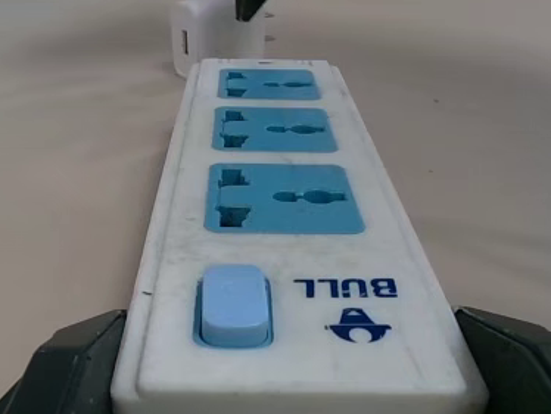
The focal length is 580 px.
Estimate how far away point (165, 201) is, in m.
0.130
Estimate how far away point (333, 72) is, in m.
0.205
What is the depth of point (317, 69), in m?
0.207
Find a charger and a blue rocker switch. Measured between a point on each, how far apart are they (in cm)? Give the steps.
Charger: pixel (220, 31), depth ~ 28.7 cm
Blue rocker switch: pixel (236, 305), depth ~ 9.2 cm
Gap across the image ~ 13.0 cm
Depth gap = 28.7 - 9.2 = 19.5 cm
Distance = sqrt(gap across the image**2 + depth gap**2) = sqrt(13.0**2 + 19.5**2) = 23.4 cm
